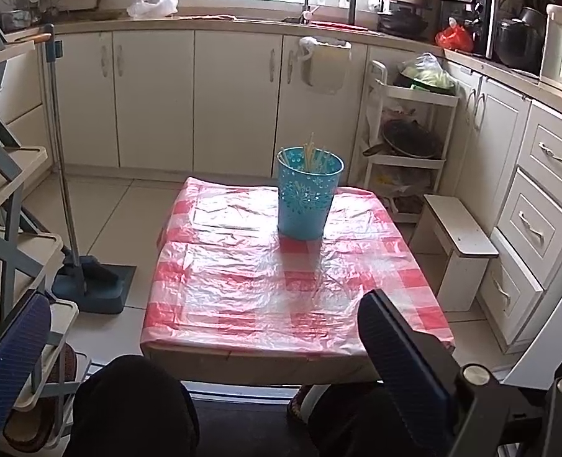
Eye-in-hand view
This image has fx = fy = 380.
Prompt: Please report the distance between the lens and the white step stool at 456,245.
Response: About 113.3 centimetres.

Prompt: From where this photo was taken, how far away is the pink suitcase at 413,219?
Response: The camera can't see the pink suitcase from here.

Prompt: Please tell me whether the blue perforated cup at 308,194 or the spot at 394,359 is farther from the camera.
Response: The blue perforated cup at 308,194.

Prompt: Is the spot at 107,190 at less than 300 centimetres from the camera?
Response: Yes.

